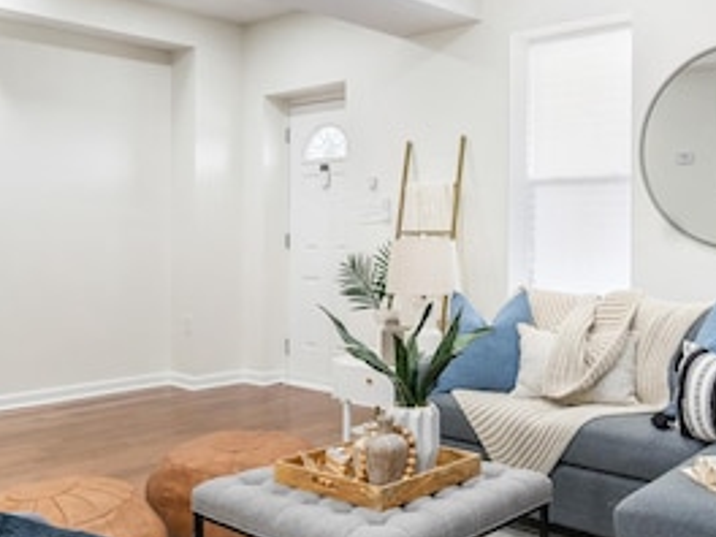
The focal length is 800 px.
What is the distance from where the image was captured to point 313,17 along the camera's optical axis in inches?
235

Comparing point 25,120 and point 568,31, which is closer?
point 568,31

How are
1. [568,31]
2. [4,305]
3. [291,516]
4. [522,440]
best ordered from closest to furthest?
[291,516], [522,440], [568,31], [4,305]

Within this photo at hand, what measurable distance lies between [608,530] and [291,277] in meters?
3.93

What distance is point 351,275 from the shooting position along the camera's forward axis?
18.5 feet

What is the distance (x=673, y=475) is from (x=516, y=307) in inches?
66.6

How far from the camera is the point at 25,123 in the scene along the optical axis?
18.8 feet

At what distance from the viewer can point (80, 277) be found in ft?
19.8

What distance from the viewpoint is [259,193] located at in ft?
21.5

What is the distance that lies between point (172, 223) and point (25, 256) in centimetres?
115

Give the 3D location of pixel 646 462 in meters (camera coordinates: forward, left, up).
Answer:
(2.85, -1.05, -0.69)

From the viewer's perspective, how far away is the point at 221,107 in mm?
6466

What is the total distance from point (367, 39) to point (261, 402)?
8.71 feet

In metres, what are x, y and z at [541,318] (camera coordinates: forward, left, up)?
(3.93, -0.92, -0.24)

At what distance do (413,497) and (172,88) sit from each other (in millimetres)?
4989

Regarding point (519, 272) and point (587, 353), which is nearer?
point (587, 353)

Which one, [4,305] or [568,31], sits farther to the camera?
[4,305]

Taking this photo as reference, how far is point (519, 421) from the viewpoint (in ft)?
10.7

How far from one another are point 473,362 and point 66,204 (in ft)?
11.7

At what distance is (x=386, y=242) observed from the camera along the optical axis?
18.1 feet

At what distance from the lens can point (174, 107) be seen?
21.4 feet

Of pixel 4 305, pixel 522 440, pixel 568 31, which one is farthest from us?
pixel 4 305

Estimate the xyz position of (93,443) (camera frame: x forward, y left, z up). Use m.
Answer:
(4.73, 1.46, -0.97)
